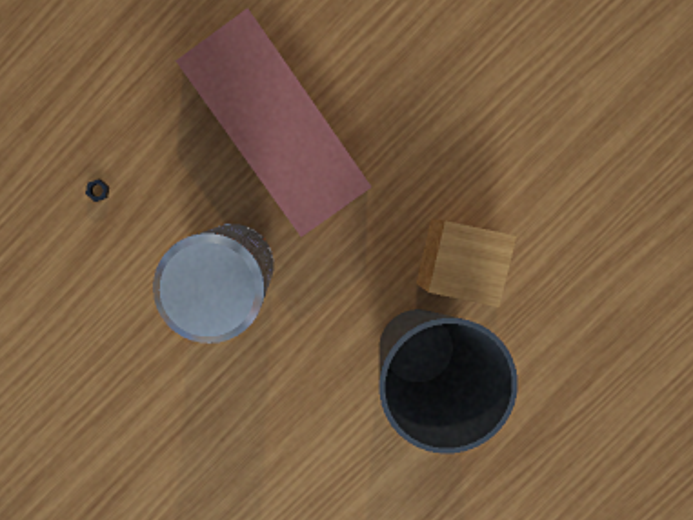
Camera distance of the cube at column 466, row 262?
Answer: 419 mm.
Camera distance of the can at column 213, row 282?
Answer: 320 mm.
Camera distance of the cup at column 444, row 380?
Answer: 454 mm.
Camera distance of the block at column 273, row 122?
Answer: 420 mm.
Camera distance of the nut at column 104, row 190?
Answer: 437 mm.
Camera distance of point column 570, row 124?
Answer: 461 mm.
